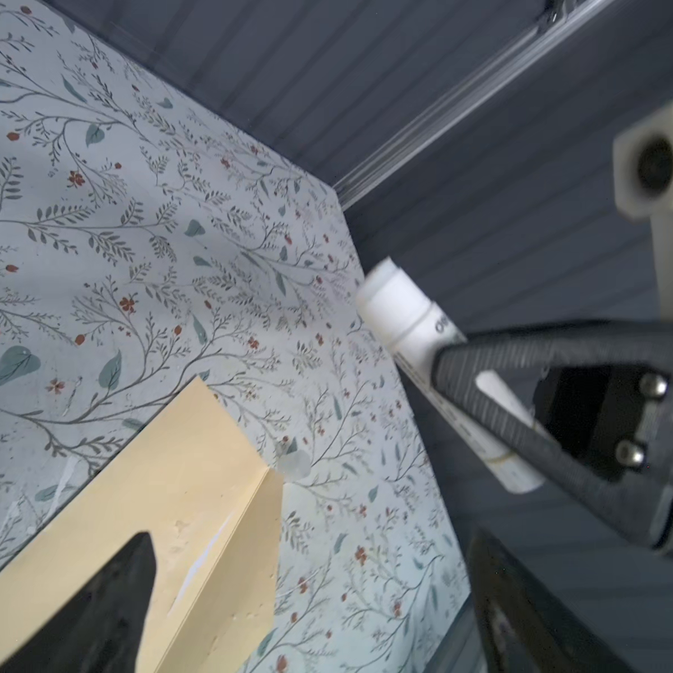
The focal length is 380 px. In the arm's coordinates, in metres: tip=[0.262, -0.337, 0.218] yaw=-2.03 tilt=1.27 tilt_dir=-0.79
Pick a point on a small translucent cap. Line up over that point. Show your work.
Small translucent cap: pixel (294, 463)
Spot straight below the gripper: (33, 611)
Error right in the picture ≈ 0.181 m
Error up in the picture ≈ 0.121 m
Picture right, in the arm's axes = (cos(yaw), sin(yaw)) = (cos(-2.03), sin(-2.03)) = (-0.443, -0.896)
Picture up, in the arm's axes = (-sin(yaw), cos(yaw)) = (0.896, -0.443)
Move = error right × picture right + error up × picture up = 0.181 × (-0.443, -0.896) + 0.121 × (0.896, -0.443) = (0.028, -0.216) m
New position = tip + move = (0.262, -0.337) + (0.028, -0.216) = (0.290, -0.553) m
Length of the move = √(0.028² + (-0.216)²) = 0.218 m
Lined up before moving (within 0.02 m)? 0.218 ≥ 0.02, so no
